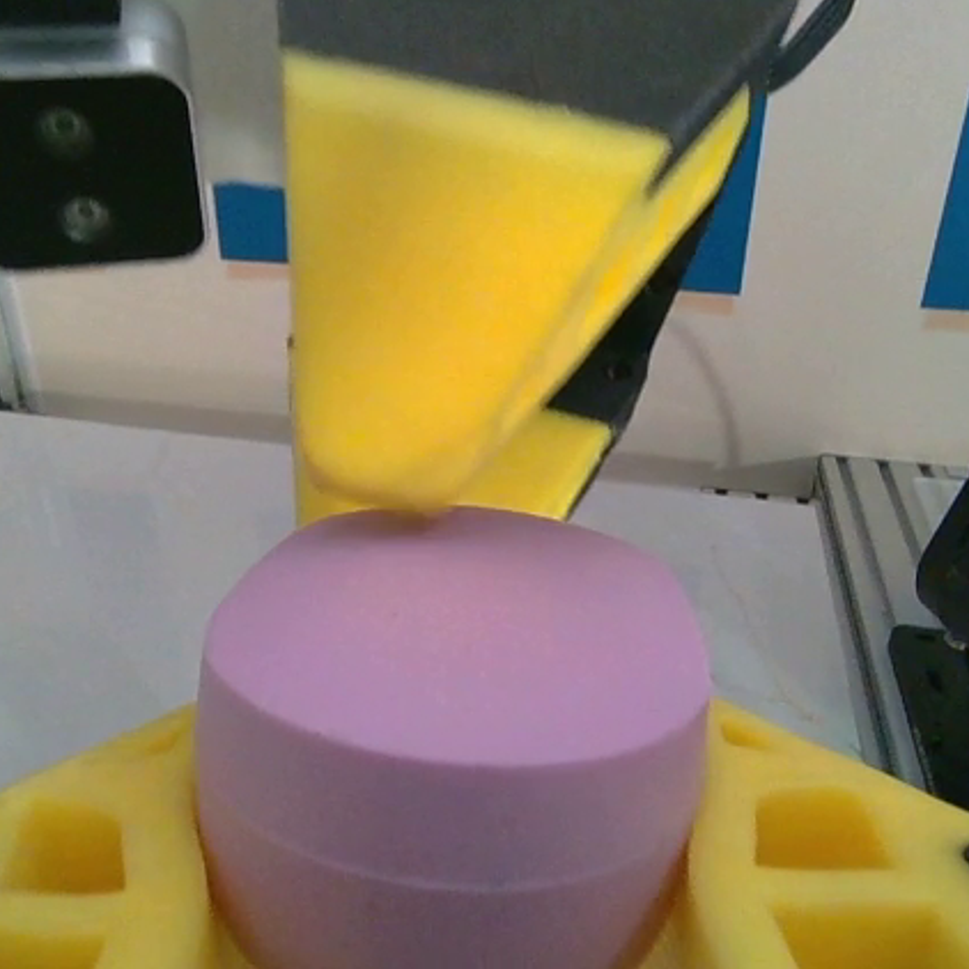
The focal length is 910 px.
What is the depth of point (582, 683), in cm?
6.2
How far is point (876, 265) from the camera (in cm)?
63.3
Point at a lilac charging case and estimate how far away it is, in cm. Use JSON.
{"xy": [458, 742], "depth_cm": 5.5}
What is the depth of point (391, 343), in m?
0.08
